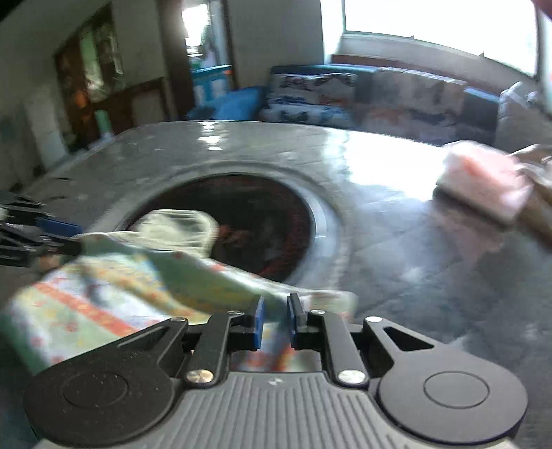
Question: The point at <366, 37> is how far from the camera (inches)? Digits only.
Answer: 70.6

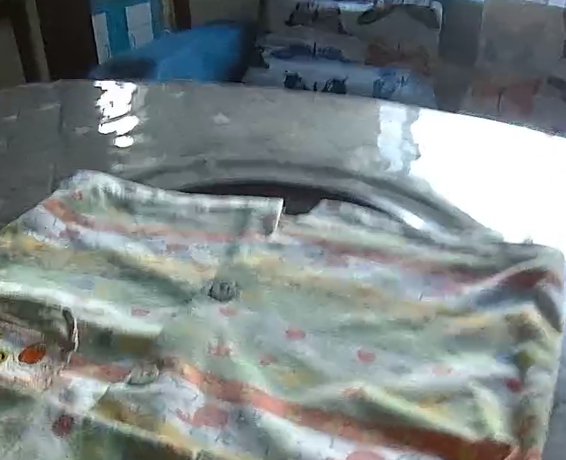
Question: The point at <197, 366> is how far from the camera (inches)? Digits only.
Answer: 9.2

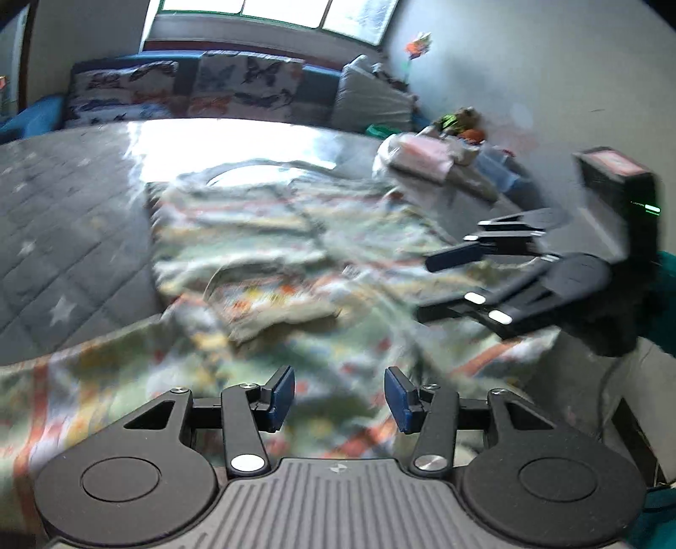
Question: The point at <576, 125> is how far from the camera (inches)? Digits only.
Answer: 47.8

